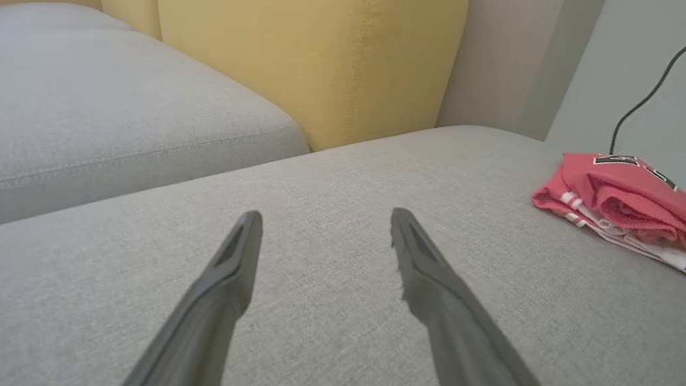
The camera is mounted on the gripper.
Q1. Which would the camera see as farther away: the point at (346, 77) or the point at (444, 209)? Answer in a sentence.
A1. The point at (346, 77) is the more distant one.

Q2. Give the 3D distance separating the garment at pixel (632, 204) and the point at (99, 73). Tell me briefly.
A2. Approximately 80 cm.

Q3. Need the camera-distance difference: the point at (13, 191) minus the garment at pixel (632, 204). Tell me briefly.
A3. Close to 6 cm.

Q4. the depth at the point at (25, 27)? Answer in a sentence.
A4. The camera is 104 cm from the point at (25, 27).

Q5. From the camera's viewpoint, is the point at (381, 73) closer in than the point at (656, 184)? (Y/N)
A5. N

